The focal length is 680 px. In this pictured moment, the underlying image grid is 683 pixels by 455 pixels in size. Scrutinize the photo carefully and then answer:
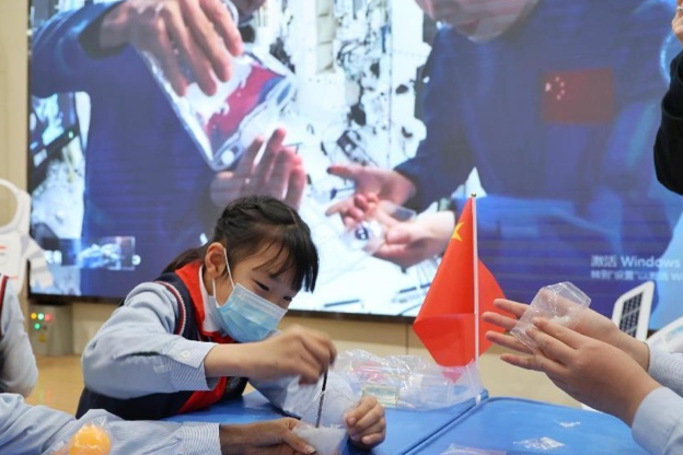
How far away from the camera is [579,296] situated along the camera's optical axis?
1243 millimetres

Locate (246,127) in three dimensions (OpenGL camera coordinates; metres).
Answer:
(-0.54, 0.57, -3.82)

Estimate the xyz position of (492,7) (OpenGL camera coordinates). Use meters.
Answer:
(0.70, 1.03, -3.28)

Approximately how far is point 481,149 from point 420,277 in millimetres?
677

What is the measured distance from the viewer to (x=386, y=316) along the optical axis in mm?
3477

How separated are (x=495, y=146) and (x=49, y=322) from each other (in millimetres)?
3036

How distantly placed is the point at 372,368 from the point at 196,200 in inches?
95.2

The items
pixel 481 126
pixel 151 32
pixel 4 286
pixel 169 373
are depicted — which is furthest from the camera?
pixel 151 32

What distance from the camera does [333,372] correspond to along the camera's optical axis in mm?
1691

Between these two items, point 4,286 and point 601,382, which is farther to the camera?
point 4,286

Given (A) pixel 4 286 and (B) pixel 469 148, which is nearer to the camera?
(A) pixel 4 286

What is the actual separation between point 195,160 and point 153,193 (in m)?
0.36

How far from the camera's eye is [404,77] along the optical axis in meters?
3.44

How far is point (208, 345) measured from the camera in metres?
1.23

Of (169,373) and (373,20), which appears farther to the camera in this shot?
(373,20)

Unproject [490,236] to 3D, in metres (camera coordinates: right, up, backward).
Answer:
(0.69, -0.04, -3.27)

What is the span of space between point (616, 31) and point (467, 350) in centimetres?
198

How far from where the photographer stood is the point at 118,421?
115 cm

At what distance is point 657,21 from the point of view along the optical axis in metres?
3.01

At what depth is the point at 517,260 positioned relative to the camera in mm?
3232

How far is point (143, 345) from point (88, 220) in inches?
131

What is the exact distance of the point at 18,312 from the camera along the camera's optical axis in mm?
1882

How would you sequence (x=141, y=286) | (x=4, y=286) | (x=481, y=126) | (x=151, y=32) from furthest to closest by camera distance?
(x=151, y=32) > (x=481, y=126) > (x=4, y=286) > (x=141, y=286)
